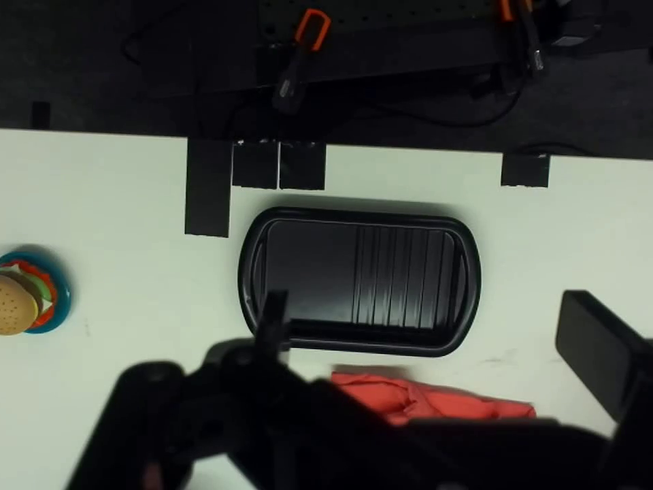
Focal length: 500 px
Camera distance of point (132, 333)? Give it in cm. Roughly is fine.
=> 58
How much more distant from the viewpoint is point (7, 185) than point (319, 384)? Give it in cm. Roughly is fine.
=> 46
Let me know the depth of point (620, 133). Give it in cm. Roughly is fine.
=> 126
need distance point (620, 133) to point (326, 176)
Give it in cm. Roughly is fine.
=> 104
